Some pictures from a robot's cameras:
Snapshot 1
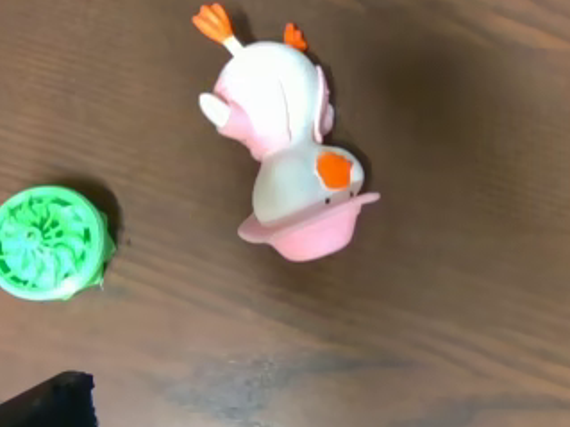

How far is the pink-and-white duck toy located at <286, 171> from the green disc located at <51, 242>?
About 11.1 centimeters.
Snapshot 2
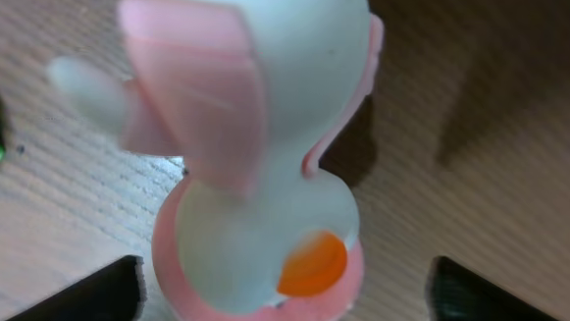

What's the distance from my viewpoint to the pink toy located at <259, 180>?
About 7.0 centimeters.
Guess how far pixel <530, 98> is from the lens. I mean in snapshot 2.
About 10.5 centimeters.
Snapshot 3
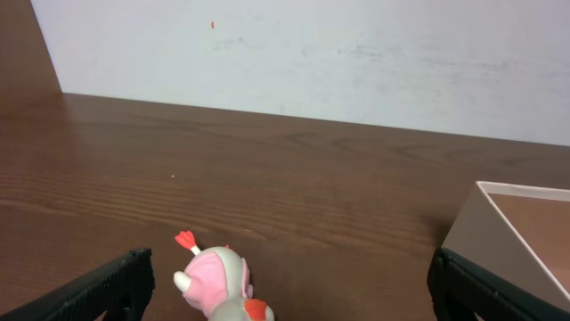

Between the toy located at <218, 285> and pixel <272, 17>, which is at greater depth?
Pixel <272, 17>.
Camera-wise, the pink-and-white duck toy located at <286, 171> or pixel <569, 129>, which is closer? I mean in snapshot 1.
The pink-and-white duck toy located at <286, 171>.
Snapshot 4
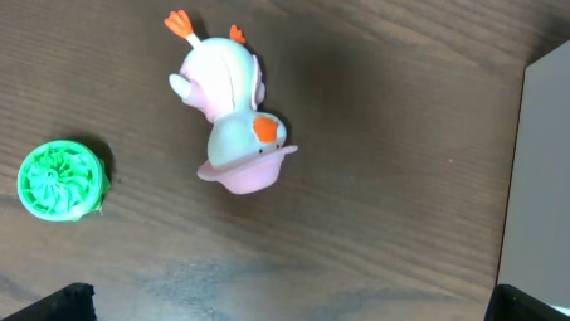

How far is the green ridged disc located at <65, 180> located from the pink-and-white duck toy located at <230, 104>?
About 11.5 centimeters.
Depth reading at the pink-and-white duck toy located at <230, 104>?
About 26.1 centimeters.
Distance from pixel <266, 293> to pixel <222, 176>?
About 8.9 centimeters.
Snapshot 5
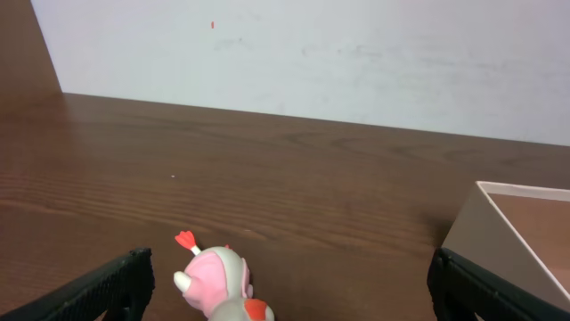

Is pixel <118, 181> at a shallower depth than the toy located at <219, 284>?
Nope.
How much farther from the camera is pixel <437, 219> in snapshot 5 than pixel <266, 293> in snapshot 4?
9.3 centimeters.
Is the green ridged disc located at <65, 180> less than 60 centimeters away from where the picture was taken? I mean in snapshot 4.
Yep.
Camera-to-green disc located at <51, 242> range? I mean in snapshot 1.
About 27.6 centimeters.
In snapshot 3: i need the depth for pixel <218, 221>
About 33.9 centimeters.
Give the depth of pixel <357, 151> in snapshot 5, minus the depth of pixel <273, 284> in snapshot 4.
22.5 centimeters.
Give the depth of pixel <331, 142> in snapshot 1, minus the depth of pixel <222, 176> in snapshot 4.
5.6 centimeters.
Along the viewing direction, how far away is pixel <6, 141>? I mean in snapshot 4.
About 28.5 centimeters.
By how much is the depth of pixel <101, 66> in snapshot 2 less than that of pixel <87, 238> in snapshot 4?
17.6 centimeters.
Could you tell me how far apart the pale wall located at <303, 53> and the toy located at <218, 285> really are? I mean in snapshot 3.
About 44.7 centimeters.
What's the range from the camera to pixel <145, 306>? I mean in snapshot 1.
About 29.6 centimeters.
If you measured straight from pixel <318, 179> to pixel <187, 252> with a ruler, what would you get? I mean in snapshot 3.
About 21.0 centimeters.
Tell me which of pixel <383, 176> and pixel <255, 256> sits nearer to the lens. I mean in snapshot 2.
Pixel <255, 256>.
